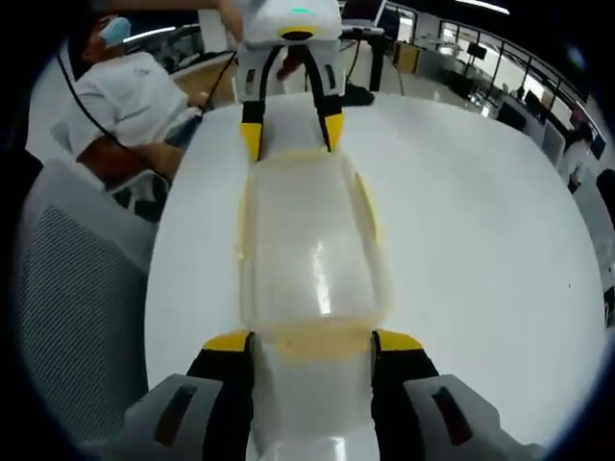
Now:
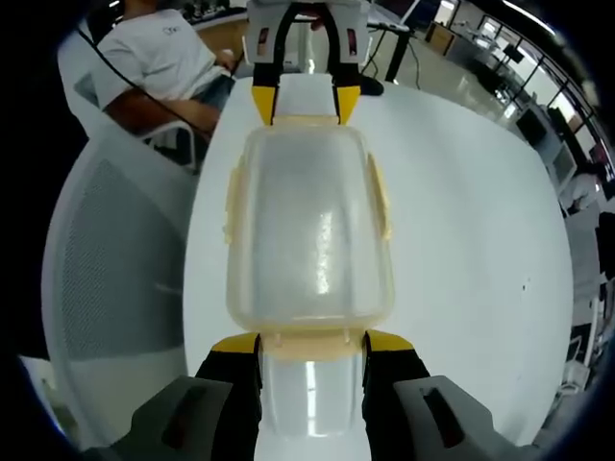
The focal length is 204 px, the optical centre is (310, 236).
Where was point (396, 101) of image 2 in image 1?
[386, 108]
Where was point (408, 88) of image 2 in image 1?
[396, 95]
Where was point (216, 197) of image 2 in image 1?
[175, 252]
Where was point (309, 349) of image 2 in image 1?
moved
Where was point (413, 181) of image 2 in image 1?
[435, 193]
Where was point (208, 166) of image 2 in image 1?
[167, 212]
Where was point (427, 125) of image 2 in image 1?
[427, 128]
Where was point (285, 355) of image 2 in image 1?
moved
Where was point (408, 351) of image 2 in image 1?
on the gripper
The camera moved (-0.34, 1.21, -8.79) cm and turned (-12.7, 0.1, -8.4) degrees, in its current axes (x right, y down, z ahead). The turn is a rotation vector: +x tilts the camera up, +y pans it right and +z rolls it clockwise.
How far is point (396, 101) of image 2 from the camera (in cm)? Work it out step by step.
Match in image 1: (386, 108)
Lens distortion: too large to triangulate
Estimated depth ~ 33.8 cm
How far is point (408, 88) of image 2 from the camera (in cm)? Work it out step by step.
Match in image 1: (396, 95)
Lens distortion: too large to triangulate
Estimated depth ~ 36.4 cm
